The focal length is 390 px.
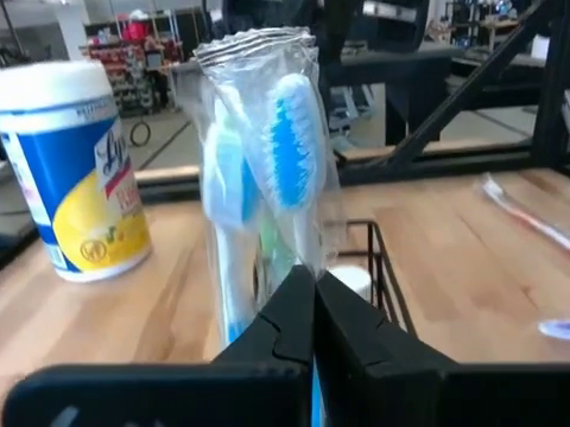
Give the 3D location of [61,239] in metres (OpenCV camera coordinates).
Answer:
(-0.225, 0.026, 0.377)

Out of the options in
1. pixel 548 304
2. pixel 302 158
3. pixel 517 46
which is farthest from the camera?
pixel 517 46

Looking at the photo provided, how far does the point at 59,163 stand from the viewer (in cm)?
34.6

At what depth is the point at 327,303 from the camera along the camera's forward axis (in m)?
0.083

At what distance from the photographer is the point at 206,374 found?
3.5cm

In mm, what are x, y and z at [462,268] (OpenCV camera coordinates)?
(165, 52, 361)

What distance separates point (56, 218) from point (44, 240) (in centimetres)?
4.0

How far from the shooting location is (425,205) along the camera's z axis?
487 millimetres

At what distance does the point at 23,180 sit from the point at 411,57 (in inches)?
33.06

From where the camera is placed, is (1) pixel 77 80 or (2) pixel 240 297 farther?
(1) pixel 77 80

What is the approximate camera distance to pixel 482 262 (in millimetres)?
365

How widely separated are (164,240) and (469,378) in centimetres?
46.9

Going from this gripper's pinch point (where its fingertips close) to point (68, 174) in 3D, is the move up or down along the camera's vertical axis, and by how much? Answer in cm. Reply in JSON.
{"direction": "up", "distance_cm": 5.6}

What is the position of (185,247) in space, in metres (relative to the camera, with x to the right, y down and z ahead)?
(-0.118, 0.040, 0.453)

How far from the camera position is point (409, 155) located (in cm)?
55.9

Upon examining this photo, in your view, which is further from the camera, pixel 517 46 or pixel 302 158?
pixel 517 46

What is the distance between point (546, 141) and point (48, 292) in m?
0.660

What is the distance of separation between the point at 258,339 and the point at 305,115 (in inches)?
2.32

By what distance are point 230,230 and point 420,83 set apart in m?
0.934

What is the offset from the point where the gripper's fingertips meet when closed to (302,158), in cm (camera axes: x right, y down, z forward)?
(-0.3, -3.5, -0.8)

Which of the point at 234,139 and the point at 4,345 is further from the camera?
the point at 4,345

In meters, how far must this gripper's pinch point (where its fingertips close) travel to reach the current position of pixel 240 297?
0.024

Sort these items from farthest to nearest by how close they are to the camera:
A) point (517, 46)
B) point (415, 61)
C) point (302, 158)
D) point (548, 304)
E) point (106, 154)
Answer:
point (415, 61) > point (517, 46) > point (106, 154) > point (548, 304) > point (302, 158)

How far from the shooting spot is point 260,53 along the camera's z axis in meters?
0.102

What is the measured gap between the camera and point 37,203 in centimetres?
36.5

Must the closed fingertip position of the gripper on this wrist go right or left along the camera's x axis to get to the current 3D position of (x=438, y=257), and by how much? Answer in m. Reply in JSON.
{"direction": "right", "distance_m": 0.144}

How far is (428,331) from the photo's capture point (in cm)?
29.3
